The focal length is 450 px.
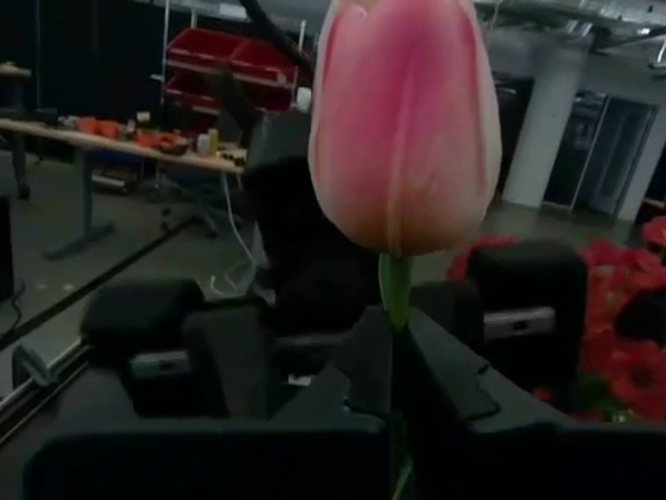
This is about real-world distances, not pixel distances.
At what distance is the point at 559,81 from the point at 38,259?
557.0 centimetres

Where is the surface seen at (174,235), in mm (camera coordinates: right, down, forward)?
(-1270, -117, 3685)

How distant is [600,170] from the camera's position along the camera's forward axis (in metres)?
5.408

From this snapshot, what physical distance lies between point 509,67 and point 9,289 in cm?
543.2

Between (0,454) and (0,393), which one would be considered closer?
(0,454)

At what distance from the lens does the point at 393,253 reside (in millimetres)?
91

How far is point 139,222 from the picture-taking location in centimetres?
384.0

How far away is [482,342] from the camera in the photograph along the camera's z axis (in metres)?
0.164

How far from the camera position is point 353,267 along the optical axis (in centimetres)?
19.2

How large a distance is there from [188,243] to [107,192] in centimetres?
157.8

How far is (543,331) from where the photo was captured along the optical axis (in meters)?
0.174

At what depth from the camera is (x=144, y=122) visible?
3.183m

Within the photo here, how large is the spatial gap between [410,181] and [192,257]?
133.87 inches

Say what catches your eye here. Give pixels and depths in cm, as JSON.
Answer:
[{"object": "pink tulip", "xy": [404, 118], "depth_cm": 8.2}]

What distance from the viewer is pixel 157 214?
412.8 centimetres

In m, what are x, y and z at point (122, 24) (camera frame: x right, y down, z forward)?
(-1.613, -1.737, 3.543)

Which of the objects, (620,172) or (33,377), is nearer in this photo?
(33,377)

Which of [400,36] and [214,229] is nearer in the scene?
[400,36]
